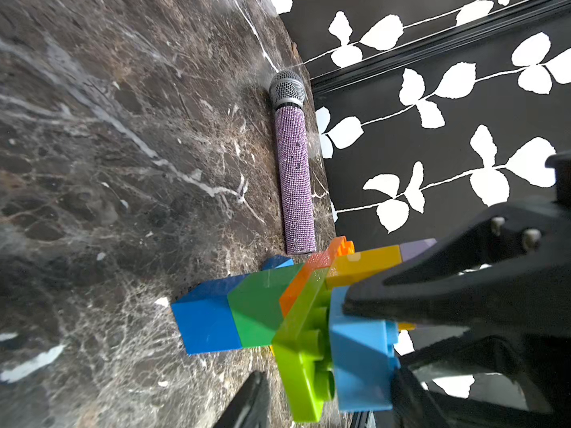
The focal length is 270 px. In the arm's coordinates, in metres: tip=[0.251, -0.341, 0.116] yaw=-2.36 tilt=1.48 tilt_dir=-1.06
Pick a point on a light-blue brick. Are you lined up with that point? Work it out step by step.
Light-blue brick: pixel (361, 365)
Where the gripper would land if lowered straight down: (326, 379)
Gap right in the image: about -0.004 m
Gap up in the image: about 0.002 m
Image right, in the arm's axes = (cos(yaw), sin(yaw)) = (cos(-2.36), sin(-2.36)) = (-0.710, -0.704)
Image up, in the arm's axes = (-sin(yaw), cos(yaw)) = (0.704, -0.710)
Move = gap right * image right + gap up * image up = -0.004 * (-0.710, -0.704) + 0.002 * (0.704, -0.710) = (0.004, 0.001) m
Target = tip + move = (0.251, -0.341) + (0.004, 0.001) = (0.255, -0.340) m
Length of the move = sqrt(0.004^2 + 0.001^2) = 0.004 m
Lined up (within 0.02 m)? 0.004 < 0.02, so yes
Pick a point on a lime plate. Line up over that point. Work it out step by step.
Lime plate: pixel (302, 368)
Where the gripper would land if lowered straight down: (326, 379)
Gap right in the image: about -0.010 m
Gap up in the image: about 0.001 m
Image right, in the arm's axes = (cos(yaw), sin(yaw)) = (cos(-2.36), sin(-2.36)) = (-0.710, -0.704)
Image up, in the arm's axes = (-sin(yaw), cos(yaw)) = (0.704, -0.710)
Move = gap right * image right + gap up * image up = -0.010 * (-0.710, -0.704) + 0.001 * (0.704, -0.710) = (0.008, 0.006) m
Target = tip + move = (0.251, -0.341) + (0.008, 0.006) = (0.259, -0.335) m
Length of the move = sqrt(0.008^2 + 0.006^2) = 0.010 m
Lined up already (within 0.02 m)? 0.010 < 0.02, so yes
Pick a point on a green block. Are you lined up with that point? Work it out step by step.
Green block: pixel (264, 314)
Where the gripper would land if lowered straight down: (326, 379)
Gap right in the image: about 0.020 m (as if seen from straight overhead; perspective puts the point's pixel left of the landing spot)
Gap up in the image: about 0.043 m
Image right, in the arm's axes = (cos(yaw), sin(yaw)) = (cos(-2.36), sin(-2.36)) = (-0.710, -0.704)
Image up, in the arm's axes = (-sin(yaw), cos(yaw)) = (0.704, -0.710)
Move = gap right * image right + gap up * image up = 0.020 * (-0.710, -0.704) + 0.043 * (0.704, -0.710) = (0.016, -0.045) m
Target = tip + move = (0.251, -0.341) + (0.016, -0.045) = (0.267, -0.386) m
Length of the move = sqrt(0.016^2 + (-0.045)^2) = 0.048 m
Lined up (within 0.02 m)? 0.048 >= 0.02, so no
